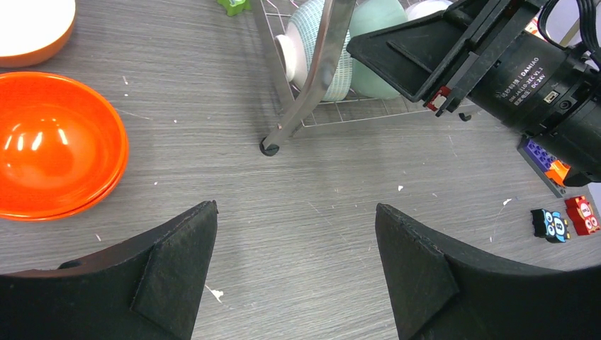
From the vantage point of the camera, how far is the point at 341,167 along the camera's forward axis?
0.405 metres

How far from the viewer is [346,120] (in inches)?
17.00

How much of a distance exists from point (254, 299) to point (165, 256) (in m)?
0.248

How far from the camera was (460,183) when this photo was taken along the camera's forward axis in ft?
1.600

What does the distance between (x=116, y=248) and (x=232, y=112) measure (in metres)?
0.295

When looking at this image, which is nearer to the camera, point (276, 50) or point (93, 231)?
point (93, 231)

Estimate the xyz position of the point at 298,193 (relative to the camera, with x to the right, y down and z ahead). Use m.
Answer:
(-0.002, 0.026, 0.370)

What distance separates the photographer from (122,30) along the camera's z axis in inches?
13.42

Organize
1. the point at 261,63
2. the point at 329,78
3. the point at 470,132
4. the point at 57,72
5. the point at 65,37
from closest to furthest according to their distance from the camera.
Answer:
the point at 329,78 < the point at 65,37 < the point at 57,72 < the point at 261,63 < the point at 470,132

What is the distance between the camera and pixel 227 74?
37.8cm

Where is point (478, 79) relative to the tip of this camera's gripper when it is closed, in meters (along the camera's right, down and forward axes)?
(0.119, -0.078, 0.050)

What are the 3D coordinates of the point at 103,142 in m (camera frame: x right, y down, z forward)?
(-0.171, -0.026, 0.265)

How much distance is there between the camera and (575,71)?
0.627 ft

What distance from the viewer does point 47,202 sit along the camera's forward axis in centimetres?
23.0

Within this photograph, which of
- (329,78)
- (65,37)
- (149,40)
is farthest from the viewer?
(149,40)

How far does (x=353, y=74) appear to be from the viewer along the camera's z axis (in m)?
0.341

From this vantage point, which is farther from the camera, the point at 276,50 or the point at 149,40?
the point at 149,40

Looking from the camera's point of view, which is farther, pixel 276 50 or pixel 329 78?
pixel 276 50

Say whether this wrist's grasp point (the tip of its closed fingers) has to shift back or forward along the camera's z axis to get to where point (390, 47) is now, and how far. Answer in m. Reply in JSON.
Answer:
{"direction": "forward", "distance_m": 0.088}

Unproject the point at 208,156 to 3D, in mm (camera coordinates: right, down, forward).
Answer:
(-102, -18, 339)

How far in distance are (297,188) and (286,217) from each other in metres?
0.039

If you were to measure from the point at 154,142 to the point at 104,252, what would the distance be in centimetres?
26.1

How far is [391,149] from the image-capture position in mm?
450

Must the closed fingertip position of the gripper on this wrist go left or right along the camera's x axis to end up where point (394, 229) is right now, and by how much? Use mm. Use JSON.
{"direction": "right", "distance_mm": 39}

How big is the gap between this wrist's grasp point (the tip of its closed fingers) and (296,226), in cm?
21.2

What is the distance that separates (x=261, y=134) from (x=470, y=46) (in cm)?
23.7

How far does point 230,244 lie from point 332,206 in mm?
134
